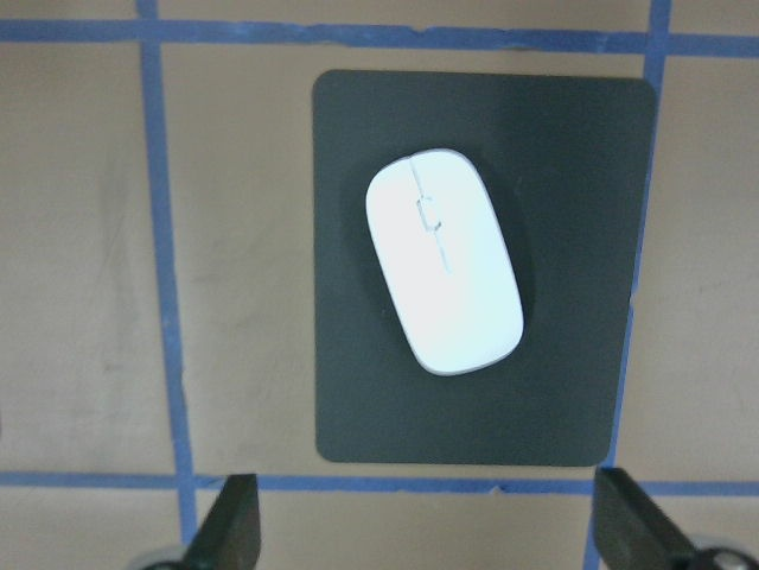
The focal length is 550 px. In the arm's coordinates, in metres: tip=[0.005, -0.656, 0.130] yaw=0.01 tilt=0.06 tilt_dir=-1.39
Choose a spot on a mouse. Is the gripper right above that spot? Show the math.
Mouse: pixel (439, 242)
Spot straight below the gripper: (401, 350)
Gap right in the picture ≈ 0.017 m
Gap up in the picture ≈ 0.060 m
Picture right, in the arm's axes = (cos(yaw), sin(yaw)) = (cos(0.01), sin(0.01)) = (1.000, 0.010)
Picture up, in the arm's axes = (-sin(yaw), cos(yaw)) = (-0.010, 1.000)
Move = gap right × picture right + gap up × picture up = 0.017 × (1.000, 0.010) + 0.060 × (-0.010, 1.000) = (0.016, 0.060) m
Target = tip + move = (0.005, -0.656) + (0.016, 0.060) = (0.021, -0.596) m
Distance to move = √(0.016² + 0.060²) = 0.062 m
Lined up (within 0.02 m)? 0.062 ≥ 0.02, so no
